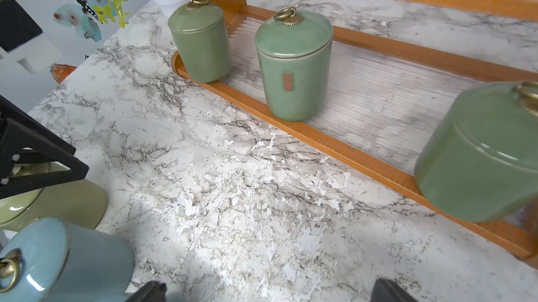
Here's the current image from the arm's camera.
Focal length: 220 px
### If a scanner bar swept this photo starting at its right side, which would it pass over sooner, the sage green canister seen at column 293, row 36 or the pale blue canister seen at column 63, row 264?
the sage green canister

### If the image centre were the origin and the x-axis pointed left, would the pale blue canister seen at column 63, row 264's x value be negative or positive?
positive

### If this photo were turned upside down, which would then appear lower in it: the pale blue canister seen at column 63, row 264 or the sage green canister seen at column 293, row 36?
the sage green canister

### If objects in the photo were listed from top to bottom, which of the pale blue canister seen at column 63, row 264 or the sage green canister seen at column 293, row 36 would come later?
the pale blue canister

